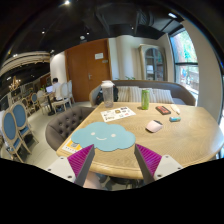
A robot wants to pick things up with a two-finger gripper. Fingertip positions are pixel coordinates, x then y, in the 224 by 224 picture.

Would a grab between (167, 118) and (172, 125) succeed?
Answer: No

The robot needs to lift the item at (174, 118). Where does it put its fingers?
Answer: [[168, 117], [172, 123]]

